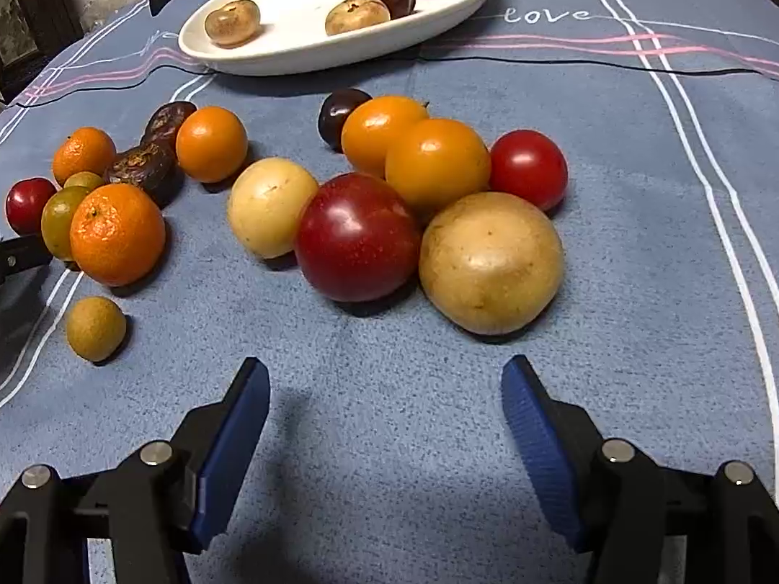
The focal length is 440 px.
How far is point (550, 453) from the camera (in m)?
0.080
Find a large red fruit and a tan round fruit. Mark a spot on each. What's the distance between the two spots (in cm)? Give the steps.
Large red fruit: at (357, 237), depth ~ 13.1 cm
Tan round fruit: at (490, 261), depth ~ 12.2 cm
Gap in the image plane ~ 3.8 cm
Depth gap = 13.1 - 12.2 = 0.9 cm
Straight-line distance = sqrt(gap in the image plane**2 + depth gap**2) = sqrt(3.8**2 + 0.9**2) = 3.9 cm
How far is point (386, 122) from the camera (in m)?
0.174
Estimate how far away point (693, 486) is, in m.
0.063
